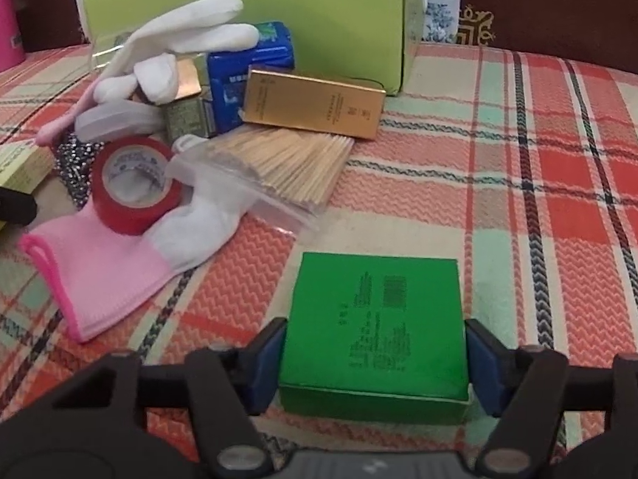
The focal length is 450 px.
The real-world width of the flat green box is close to 52 millimeters.
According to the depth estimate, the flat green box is 132 millimeters from the camera.
